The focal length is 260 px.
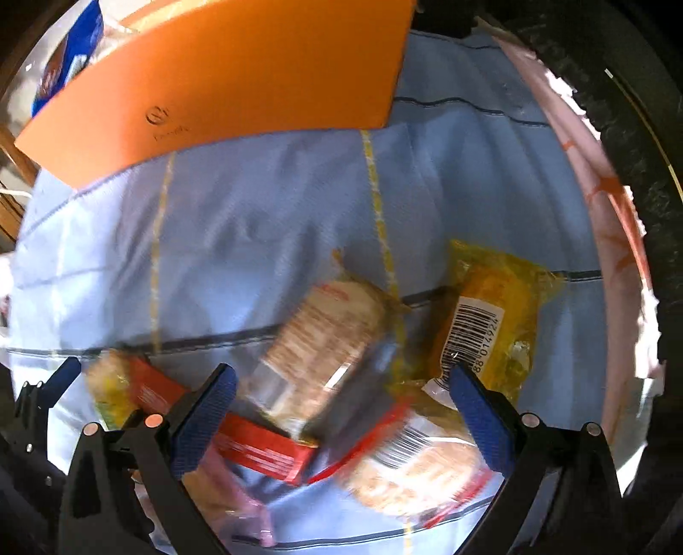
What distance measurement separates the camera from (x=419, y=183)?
0.494ft

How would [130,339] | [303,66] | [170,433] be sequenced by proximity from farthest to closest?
[130,339]
[303,66]
[170,433]

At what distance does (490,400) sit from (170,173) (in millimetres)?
239

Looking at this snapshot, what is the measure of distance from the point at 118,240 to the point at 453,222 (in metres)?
0.25

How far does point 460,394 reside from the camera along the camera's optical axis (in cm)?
9.4

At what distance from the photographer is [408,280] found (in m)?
0.14

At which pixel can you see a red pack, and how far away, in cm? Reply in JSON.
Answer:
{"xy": [255, 444], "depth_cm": 12.7}

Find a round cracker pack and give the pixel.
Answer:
(414,474)

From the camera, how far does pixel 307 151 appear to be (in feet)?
0.49

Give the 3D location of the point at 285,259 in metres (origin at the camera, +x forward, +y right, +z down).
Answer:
(0.146, -0.031, -0.017)

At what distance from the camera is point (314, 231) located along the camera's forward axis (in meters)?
0.15

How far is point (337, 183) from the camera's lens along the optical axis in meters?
0.15

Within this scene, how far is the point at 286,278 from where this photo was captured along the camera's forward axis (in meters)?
0.15

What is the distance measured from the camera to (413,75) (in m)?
0.17

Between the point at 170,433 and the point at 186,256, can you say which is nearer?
the point at 170,433

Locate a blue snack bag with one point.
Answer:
(72, 56)

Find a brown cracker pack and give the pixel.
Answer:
(324, 341)

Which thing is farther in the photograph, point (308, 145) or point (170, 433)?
point (308, 145)

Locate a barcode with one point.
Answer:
(487, 316)

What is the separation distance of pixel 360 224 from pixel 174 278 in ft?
0.41

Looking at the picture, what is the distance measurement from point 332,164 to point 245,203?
59 mm

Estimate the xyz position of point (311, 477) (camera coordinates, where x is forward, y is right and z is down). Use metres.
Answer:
(0.131, -0.018, 0.116)
